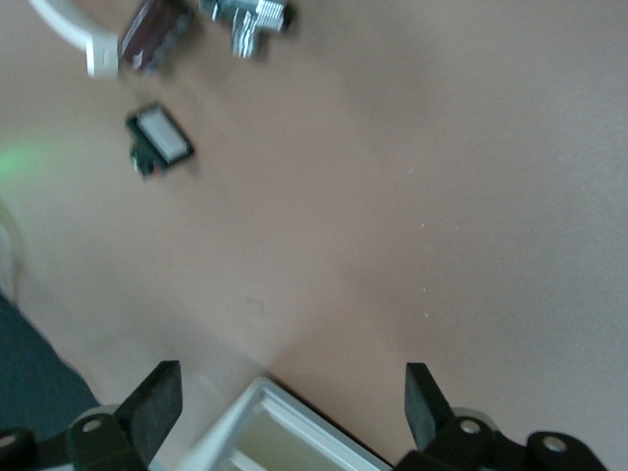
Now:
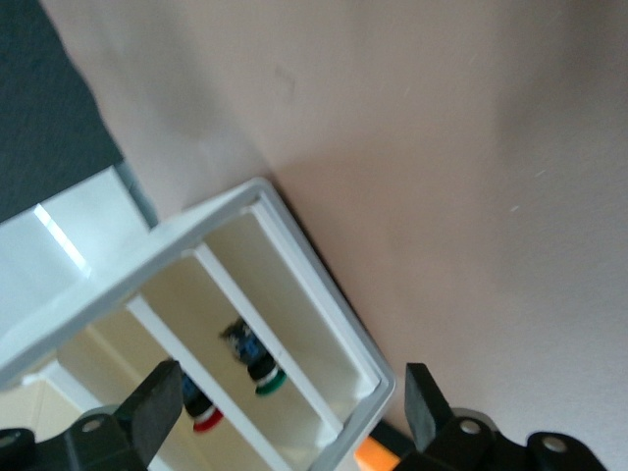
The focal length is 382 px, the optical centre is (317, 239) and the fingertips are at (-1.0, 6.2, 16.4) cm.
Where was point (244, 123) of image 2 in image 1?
[233, 343]
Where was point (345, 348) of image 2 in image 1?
out of view
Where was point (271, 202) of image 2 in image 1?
[275, 394]
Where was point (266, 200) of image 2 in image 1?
[271, 394]
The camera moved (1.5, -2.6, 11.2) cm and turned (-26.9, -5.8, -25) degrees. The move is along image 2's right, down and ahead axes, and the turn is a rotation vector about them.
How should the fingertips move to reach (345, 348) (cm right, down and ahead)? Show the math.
In image 1: out of view, so can't triangulate
Depth by eye ≈ 41.2 cm
Right of the camera = (x - centre x) × depth / focal length = (345 - 317) × 41.2 / 382 = 3.0 cm
Down from the camera = (y - centre y) × depth / focal length = (348 - 239) × 41.2 / 382 = 11.8 cm
From the fingertips = (right, down, depth) - fingertips = (3.0, 11.8, 41.2) - (-1.0, 6.2, 16.4) = (4.0, 5.6, 24.8) cm
Between the fingers? no
